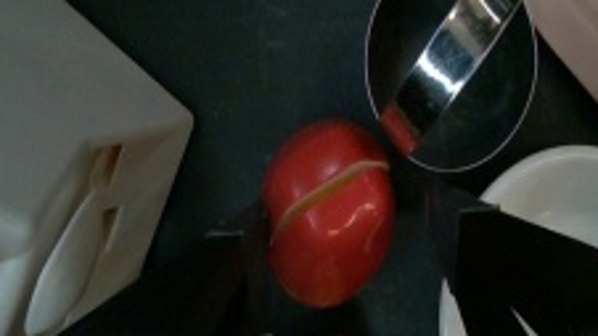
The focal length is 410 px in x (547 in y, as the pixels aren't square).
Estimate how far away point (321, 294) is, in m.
0.147
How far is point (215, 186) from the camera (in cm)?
19.8
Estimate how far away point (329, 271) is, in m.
0.142
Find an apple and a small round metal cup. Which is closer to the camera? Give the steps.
Apple: pixel (329, 191), depth ≈ 13.9 cm
Small round metal cup: pixel (453, 43), depth ≈ 9.9 cm
Depths: 9.9 < 13.9
Closer to the camera: small round metal cup
